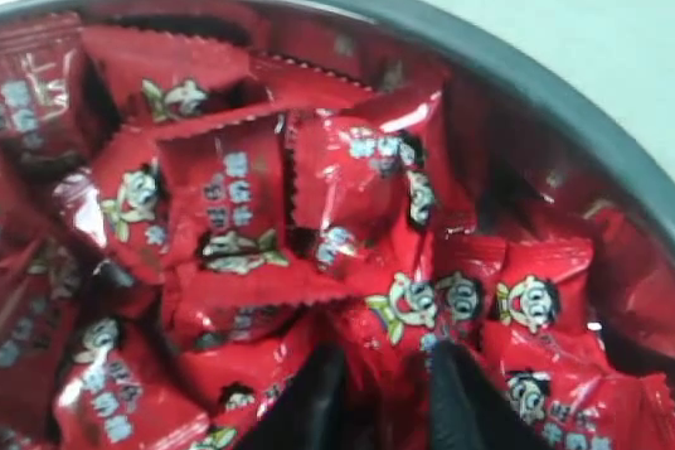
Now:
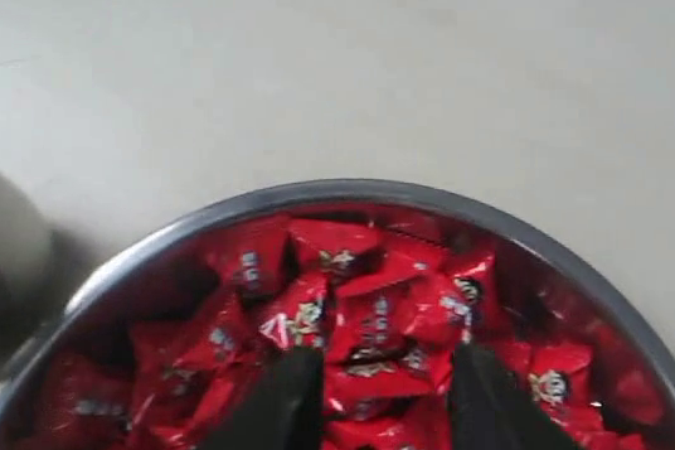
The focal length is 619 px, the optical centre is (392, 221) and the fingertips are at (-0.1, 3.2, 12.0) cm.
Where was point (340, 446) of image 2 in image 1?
[196, 392]
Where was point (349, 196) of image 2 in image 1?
out of view
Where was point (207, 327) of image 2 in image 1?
out of view
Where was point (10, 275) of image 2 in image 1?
out of view
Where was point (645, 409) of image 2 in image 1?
[673, 335]
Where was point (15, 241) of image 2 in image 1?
out of view
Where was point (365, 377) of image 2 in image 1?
[238, 274]
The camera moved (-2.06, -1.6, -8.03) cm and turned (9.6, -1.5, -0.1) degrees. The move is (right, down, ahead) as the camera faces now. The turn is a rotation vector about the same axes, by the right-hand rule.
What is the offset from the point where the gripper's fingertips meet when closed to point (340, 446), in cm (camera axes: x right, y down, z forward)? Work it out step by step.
In image 1: (196, 392)
Lens distortion: small
Corrected for the turn = (196, 392) rotated by (-9.6, 1.5, 0.1) degrees = (202, 508)
Parallax in x = 202 - 340 = -138 px
Pixels from centre = 202 - 392 = -190 px
Depth = (focal length * move right - pixels from centre * move ahead) / parallax = (619 * (-2.06) - (-190) * (-8.03)) / (-138) = (-1275.14 - 1525.7) / (-138) = -2800.84 / (-138) = 20.3 cm
Right of the camera = (x - centre x) * depth / focal length = (340 - 392) * 20.3 / 619 = -1.7 cm
Down from the camera = (y - centre y) * depth / focal length = (446 - 221) * 20.3 / 619 = 7.4 cm
Offset = (right, down, depth) - fingertips = (-1.7, 7.4, 20.3) - (-0.1, 3.2, 12.0) = (-1.6, 4.2, 8.3) cm
Between the fingers? no
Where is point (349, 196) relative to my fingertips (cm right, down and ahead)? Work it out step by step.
In image 1: out of view, so can't triangulate
Depth by eye: about 20.0 cm
Right of the camera = (x - centre x) * depth / focal length = (349 - 392) * 20.0 / 619 = -1.4 cm
Down from the camera = (y - centre y) * depth / focal length = (196 - 221) * 20.0 / 619 = -0.8 cm
Offset = (right, down, depth) - fingertips = (-1.4, -0.8, 20.0) - (-0.1, 3.2, 12.0) = (-1.3, -4.0, 8.0) cm
Between the fingers? no
